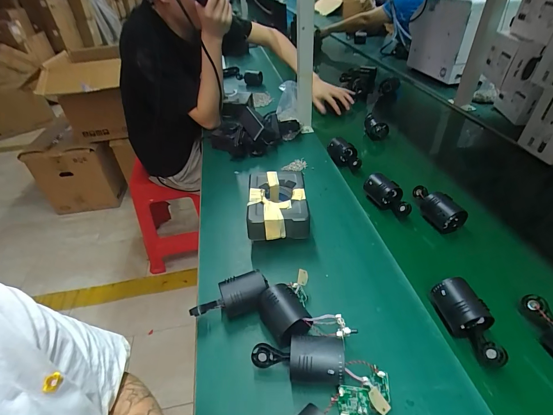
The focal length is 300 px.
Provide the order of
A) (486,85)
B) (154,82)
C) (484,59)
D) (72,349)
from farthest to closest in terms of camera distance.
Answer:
(486,85)
(484,59)
(154,82)
(72,349)

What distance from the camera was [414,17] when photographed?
154.1cm

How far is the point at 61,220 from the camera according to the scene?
6.606 feet

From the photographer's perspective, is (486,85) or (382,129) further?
(486,85)

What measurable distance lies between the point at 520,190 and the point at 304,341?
848 millimetres

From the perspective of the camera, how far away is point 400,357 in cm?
41.7

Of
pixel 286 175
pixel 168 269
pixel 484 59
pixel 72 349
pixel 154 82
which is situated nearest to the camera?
pixel 72 349

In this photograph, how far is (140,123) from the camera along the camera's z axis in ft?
3.502

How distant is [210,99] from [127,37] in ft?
0.888

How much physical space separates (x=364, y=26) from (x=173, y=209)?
1.978 metres

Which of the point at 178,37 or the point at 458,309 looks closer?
the point at 458,309

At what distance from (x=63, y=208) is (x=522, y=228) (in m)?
2.453

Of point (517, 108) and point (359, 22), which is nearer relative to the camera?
point (517, 108)

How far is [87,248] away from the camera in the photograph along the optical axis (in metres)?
1.762

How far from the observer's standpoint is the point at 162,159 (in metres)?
1.156

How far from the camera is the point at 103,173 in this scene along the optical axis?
1.916m

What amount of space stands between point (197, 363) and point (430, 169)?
1.152m

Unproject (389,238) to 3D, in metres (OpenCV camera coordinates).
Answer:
(0.257, 0.070, 0.692)

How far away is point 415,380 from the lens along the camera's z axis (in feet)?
1.285

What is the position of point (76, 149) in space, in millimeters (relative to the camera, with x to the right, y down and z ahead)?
(-1220, -357, 1861)

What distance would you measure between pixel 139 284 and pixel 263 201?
3.924 ft

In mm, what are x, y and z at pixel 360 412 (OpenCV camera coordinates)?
(97, 236, 350)

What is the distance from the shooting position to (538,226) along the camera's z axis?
0.834m
